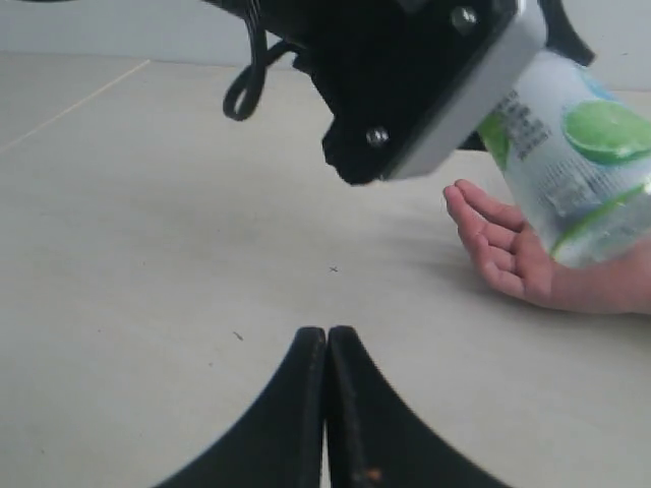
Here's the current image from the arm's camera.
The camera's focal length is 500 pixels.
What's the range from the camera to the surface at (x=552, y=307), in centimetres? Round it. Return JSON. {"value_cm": 37}
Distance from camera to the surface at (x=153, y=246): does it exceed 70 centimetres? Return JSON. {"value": false}
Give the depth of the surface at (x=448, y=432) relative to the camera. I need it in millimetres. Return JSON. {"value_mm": 338}
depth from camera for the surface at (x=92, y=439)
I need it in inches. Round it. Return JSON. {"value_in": 15}
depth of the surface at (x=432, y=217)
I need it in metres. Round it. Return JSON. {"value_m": 0.50}
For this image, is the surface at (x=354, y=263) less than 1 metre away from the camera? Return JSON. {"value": true}
